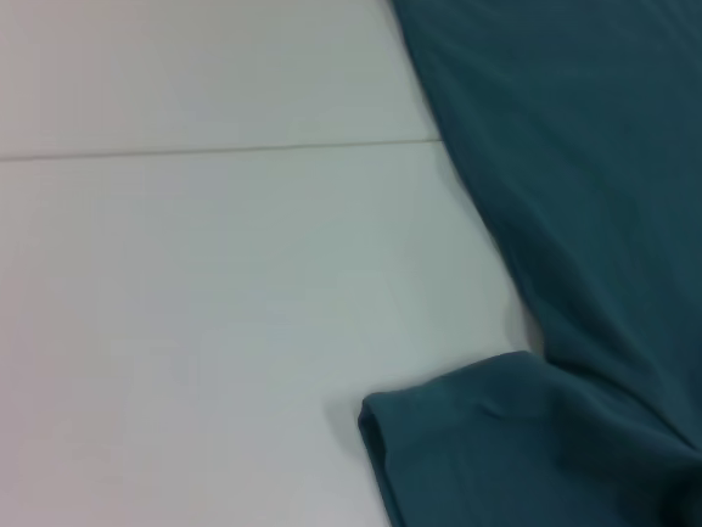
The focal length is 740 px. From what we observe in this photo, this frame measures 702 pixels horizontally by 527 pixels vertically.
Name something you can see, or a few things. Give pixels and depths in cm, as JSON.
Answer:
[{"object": "sleeve", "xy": [477, 454], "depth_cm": 23.6}]

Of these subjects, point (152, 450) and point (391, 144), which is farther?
point (391, 144)

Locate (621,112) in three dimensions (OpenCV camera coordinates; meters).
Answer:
(0.133, -0.074, 0.370)

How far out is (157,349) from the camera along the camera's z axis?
24.5cm

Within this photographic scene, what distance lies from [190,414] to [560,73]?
10.43 inches

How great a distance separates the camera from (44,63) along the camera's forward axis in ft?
1.11

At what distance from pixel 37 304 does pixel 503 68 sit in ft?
0.83

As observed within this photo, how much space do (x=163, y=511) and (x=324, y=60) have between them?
239 mm

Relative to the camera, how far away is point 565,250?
0.30 m

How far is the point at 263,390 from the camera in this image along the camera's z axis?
0.24m

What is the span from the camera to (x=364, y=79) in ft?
1.20

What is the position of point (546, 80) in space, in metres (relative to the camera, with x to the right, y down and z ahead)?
(0.099, -0.093, 0.381)

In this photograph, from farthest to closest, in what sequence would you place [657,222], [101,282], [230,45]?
[230,45] → [657,222] → [101,282]

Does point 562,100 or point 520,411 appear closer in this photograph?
point 520,411

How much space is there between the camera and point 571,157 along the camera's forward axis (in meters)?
0.34

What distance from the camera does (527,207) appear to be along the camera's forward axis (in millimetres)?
314

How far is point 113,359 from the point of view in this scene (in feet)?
0.79

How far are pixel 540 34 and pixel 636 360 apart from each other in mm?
216
